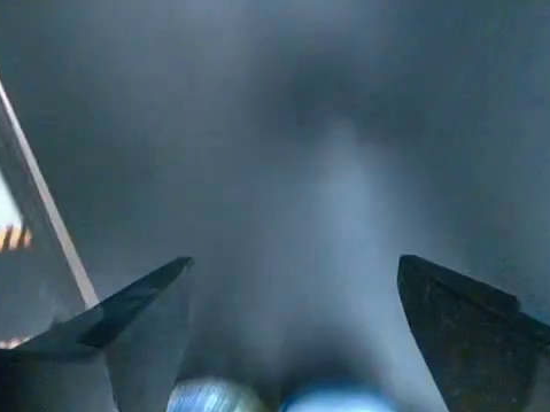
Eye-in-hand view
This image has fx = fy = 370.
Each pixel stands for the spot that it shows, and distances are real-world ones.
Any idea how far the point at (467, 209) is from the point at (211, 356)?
7.0 inches
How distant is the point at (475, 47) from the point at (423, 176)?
2.3 inches
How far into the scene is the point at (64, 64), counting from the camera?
7.1 inches
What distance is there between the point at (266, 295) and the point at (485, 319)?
6.3 inches
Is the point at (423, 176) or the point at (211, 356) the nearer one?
The point at (423, 176)
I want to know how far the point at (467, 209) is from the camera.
7.4 inches
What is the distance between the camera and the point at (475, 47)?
6.3 inches
